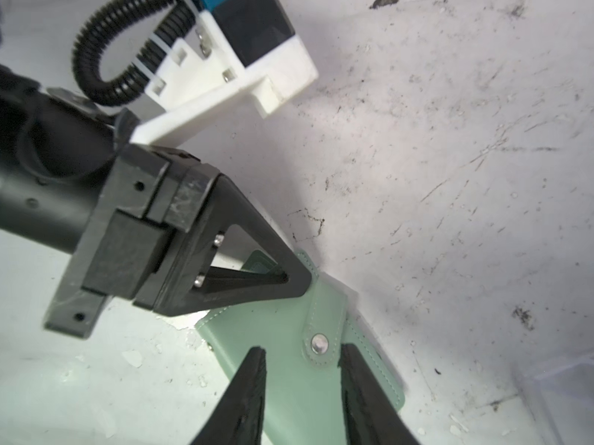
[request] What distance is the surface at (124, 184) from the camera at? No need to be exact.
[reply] around 3 inches
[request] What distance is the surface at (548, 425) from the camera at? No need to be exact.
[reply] around 5 inches
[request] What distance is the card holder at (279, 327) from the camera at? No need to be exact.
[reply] around 6 inches
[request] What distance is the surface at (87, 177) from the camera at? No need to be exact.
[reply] around 4 inches
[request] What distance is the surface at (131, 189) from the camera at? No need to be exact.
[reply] around 3 inches
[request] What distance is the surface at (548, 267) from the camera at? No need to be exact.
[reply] around 6 inches
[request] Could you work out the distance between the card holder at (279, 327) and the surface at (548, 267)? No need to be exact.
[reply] around 6 inches
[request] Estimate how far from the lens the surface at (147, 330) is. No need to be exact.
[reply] around 7 inches
